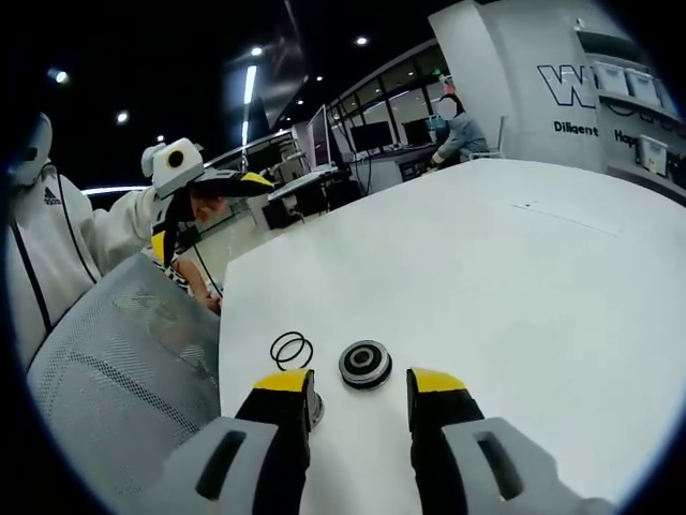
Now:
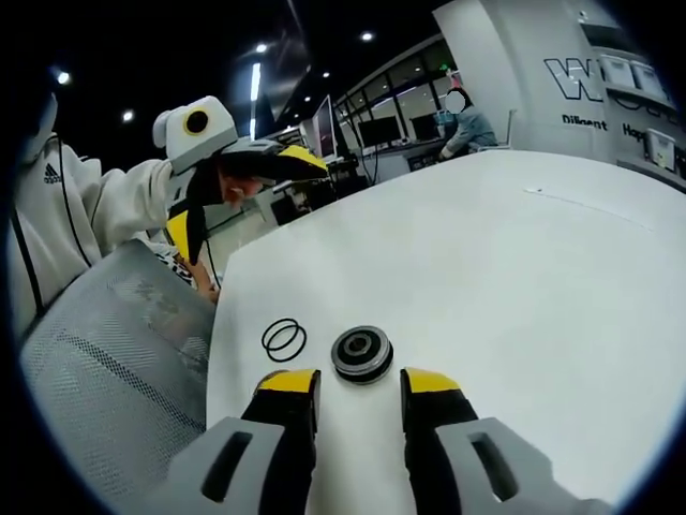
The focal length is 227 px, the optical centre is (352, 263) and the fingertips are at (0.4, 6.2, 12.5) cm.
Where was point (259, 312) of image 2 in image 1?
[263, 325]
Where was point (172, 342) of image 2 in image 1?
[171, 350]
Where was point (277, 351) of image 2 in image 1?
[286, 362]
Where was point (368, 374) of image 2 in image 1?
[371, 383]
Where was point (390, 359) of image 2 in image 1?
[390, 370]
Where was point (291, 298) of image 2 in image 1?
[291, 310]
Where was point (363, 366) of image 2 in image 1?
[367, 376]
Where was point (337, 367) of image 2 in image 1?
[343, 376]
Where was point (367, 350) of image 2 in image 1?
[370, 362]
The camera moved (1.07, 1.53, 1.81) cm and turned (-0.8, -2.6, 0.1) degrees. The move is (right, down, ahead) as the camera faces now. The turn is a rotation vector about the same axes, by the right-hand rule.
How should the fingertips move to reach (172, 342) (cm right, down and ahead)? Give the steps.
Match in image 1: (171, 350)
Lens distortion: too large to triangulate
Depth by eye ≈ 20.0 cm
Right of the camera ≈ -22.2 cm
Down from the camera ≈ 9.7 cm
From the fingertips = (right, down, depth) - fingertips = (-22.2, 9.7, 20.0) - (0.4, 6.2, 12.5) = (-22.6, 3.5, 7.5) cm
Between the fingers? no
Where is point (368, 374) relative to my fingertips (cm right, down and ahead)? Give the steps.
Match in image 1: (371, 383)
Lens distortion: too large to triangulate
Depth by eye ≈ 13.2 cm
Right of the camera ≈ 1.0 cm
Down from the camera ≈ 7.1 cm
From the fingertips = (right, down, depth) - fingertips = (1.0, 7.1, 13.2) - (0.4, 6.2, 12.5) = (0.6, 0.9, 0.7) cm
Between the fingers? maybe
